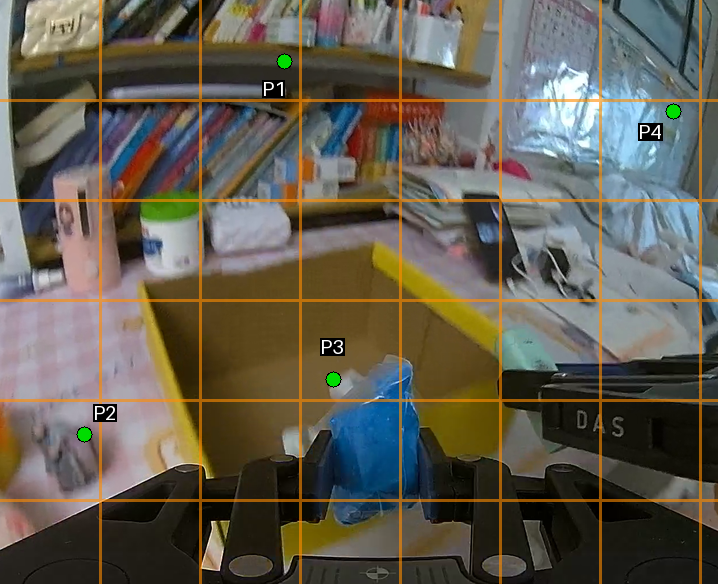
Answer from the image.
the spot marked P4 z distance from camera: 216 centimeters
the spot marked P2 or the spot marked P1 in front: the spot marked P2
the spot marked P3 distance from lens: 43 centimeters
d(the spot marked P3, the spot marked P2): 24 centimeters
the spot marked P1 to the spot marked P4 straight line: 277 centimeters
